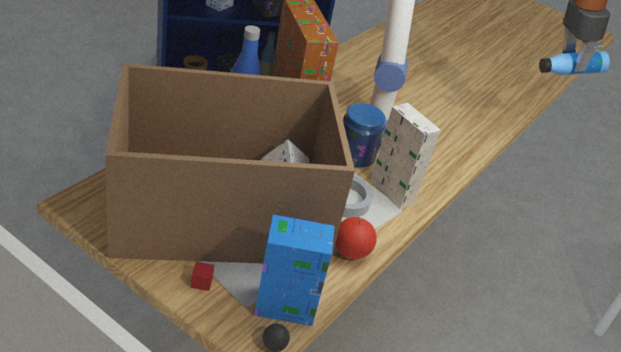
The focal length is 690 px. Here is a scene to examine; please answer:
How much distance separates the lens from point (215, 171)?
105.6cm

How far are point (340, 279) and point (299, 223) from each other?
0.665 ft

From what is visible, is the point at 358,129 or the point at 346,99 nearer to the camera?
the point at 358,129

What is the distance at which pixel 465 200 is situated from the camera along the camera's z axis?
2516 mm

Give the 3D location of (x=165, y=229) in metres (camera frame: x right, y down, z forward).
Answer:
(-0.237, 0.088, 1.124)

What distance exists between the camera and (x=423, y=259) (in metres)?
2.242

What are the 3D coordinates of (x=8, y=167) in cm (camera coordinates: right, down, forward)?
(-98.4, -2.7, 224.3)

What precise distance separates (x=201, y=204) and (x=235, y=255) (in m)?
0.132

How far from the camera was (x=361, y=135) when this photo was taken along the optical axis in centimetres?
139.8

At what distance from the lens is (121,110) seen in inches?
44.21

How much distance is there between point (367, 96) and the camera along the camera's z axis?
168.6 centimetres

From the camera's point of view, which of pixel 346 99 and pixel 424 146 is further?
pixel 346 99

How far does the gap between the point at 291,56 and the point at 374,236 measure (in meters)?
0.392

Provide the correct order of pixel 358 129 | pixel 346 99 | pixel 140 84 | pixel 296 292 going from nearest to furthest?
pixel 296 292
pixel 140 84
pixel 358 129
pixel 346 99

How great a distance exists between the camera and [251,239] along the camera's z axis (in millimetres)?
1160

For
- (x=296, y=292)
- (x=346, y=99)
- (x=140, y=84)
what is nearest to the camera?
(x=296, y=292)

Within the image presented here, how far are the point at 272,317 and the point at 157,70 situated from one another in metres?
0.476

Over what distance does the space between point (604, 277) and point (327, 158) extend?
1496 mm

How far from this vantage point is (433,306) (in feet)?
6.857

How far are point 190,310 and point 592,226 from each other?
1.879 metres

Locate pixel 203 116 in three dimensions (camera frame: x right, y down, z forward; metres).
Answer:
(-0.201, -0.112, 1.288)

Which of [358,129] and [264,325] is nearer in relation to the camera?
[264,325]

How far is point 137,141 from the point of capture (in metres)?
1.310
